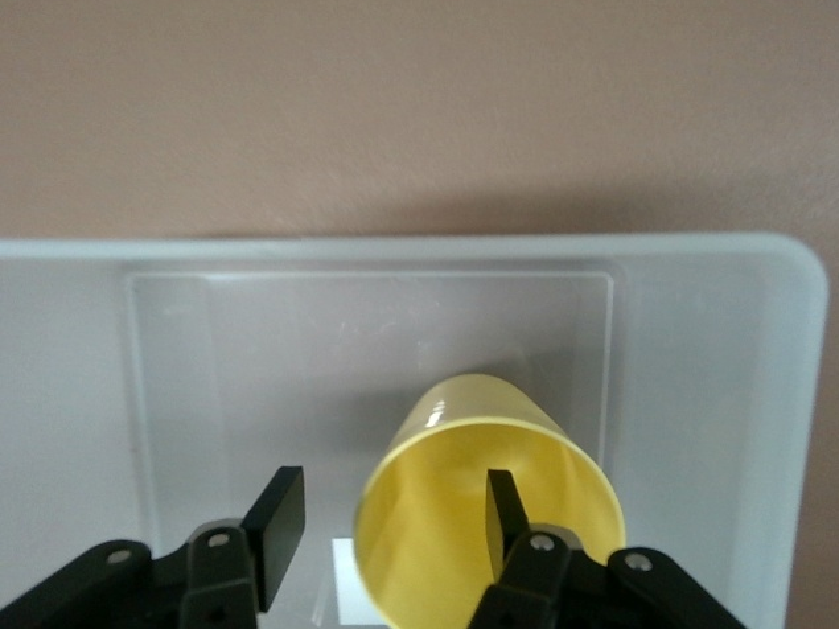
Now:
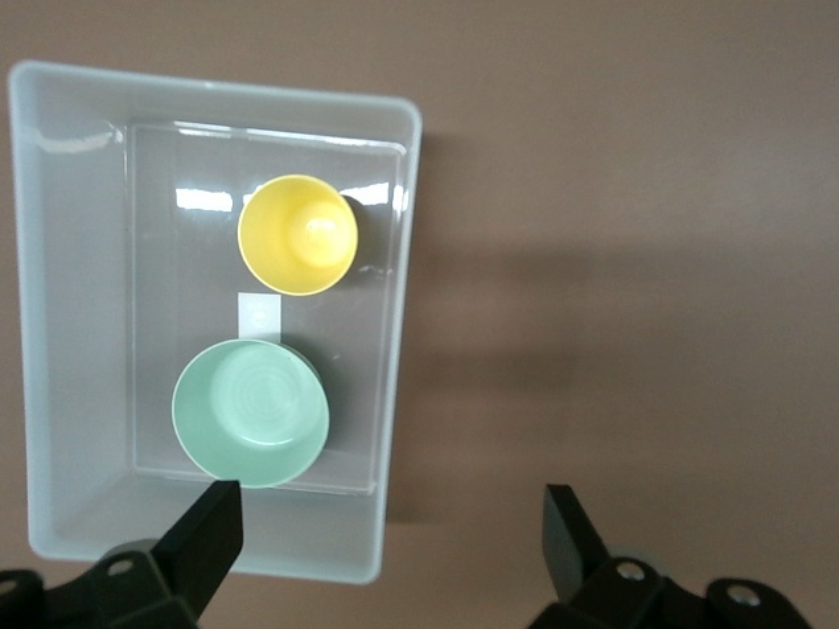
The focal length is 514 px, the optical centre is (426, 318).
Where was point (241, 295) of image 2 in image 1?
[336, 542]
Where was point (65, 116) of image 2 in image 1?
out of view
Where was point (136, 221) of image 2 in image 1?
[154, 433]
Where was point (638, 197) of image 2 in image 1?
out of view
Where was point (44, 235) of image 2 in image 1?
out of view
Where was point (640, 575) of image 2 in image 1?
on the gripper
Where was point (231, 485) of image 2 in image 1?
on the gripper
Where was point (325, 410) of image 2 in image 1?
out of view
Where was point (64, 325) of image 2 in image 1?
out of view
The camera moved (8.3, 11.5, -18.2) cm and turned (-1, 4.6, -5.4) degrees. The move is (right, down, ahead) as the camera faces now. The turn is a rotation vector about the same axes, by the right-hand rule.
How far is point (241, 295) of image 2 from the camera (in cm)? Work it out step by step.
In image 1: (336, 542)
Lens distortion: small
With the camera's turn undone = (336, 542) rotated by (1, -4.6, 5.4) degrees = (273, 524)
Parallax in y = 524 − 295 = 229 px
Pixels from centre = 524 − 318 = 206 px
Depth = (focal length × move down − pixels from centre × move ahead) ÷ parallax = (514 × 11.5 − 206 × (-18.2)) ÷ 229 = (5911 − (-3749.2)) ÷ 229 = 9660.2 ÷ 229 = 42.2 cm
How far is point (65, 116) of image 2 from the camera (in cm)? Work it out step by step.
In image 1: out of view, so can't triangulate
Depth ≈ 33.0 cm
